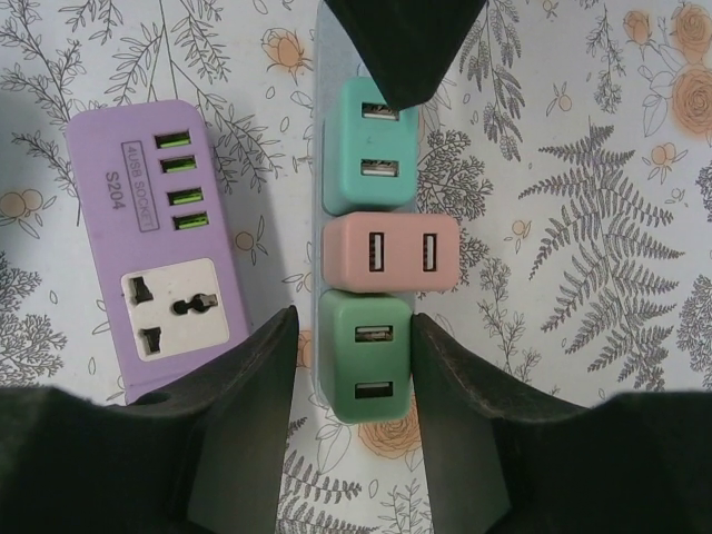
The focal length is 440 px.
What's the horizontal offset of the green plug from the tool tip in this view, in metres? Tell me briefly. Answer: Around 0.004 m to the right.
